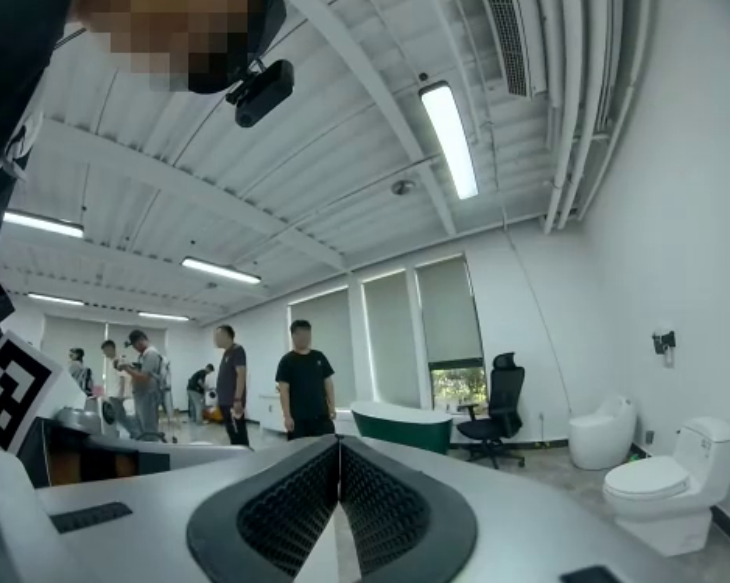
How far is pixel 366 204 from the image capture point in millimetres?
2585

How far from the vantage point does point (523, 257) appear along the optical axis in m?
2.720

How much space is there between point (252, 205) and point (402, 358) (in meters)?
2.726

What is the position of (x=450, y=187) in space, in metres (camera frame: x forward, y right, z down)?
(2.416, 0.915, -1.117)

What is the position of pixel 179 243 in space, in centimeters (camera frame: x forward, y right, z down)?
(260.5, -244.0, -72.2)

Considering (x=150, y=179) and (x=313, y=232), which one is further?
(x=313, y=232)

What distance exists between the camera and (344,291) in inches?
157.90

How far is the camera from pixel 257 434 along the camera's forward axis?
3.396m

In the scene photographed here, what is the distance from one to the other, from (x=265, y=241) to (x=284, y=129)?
1355mm

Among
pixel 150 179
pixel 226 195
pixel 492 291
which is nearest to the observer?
pixel 150 179

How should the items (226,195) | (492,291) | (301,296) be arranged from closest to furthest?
(226,195) < (492,291) < (301,296)

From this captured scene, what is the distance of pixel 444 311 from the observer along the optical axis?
10.397ft

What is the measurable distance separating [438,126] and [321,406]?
7.487 feet

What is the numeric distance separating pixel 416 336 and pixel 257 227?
2.448 m

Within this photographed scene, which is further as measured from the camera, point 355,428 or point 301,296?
point 301,296

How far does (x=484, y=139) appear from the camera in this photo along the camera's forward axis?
1.815 metres

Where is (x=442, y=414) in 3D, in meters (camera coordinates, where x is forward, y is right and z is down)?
(2.442, 0.925, 1.384)

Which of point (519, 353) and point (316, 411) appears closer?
point (316, 411)

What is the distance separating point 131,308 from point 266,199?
4.539 meters

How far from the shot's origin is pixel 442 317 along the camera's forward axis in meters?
3.163

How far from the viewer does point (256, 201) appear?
2.260m

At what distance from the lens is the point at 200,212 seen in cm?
218.9

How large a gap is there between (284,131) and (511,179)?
89.10 inches
